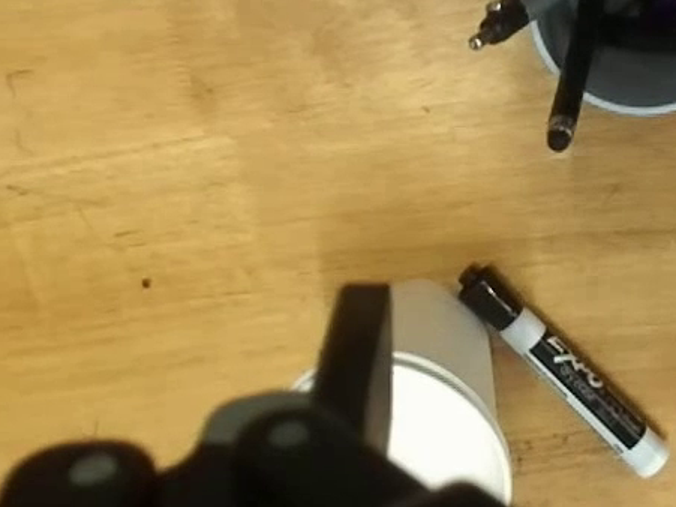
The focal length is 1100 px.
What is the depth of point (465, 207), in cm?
47.2
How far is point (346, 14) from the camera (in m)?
0.453
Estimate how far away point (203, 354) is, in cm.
49.9
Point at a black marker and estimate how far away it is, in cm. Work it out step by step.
Position in the image: (577, 386)
Edge pixels: (465, 270), (662, 465)
Size in the image = √((662 - 465)² + (465 - 270)²) = 277 px
Physical size ≈ 12.3 cm
Depth = focal length · physical size / size in the image = 1100 · 12.3 / 277 = 48.8 cm
